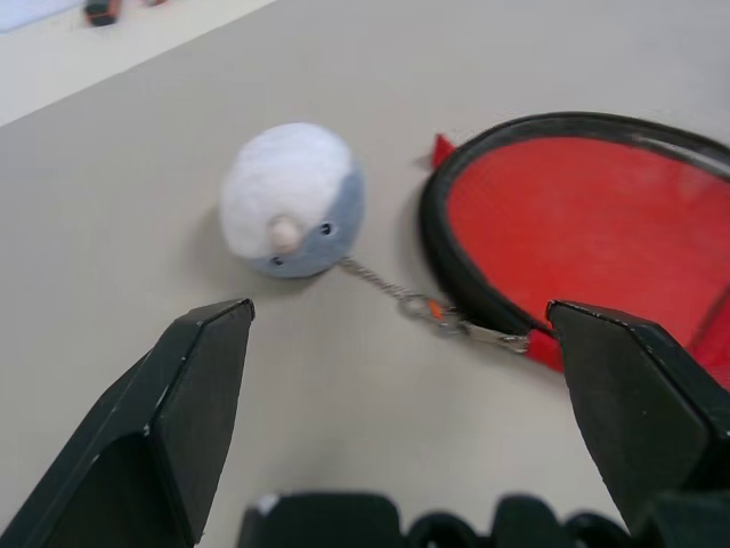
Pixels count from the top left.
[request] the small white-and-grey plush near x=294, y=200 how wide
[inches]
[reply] 2.7 inches
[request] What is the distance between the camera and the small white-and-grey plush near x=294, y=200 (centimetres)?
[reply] 20.0 centimetres
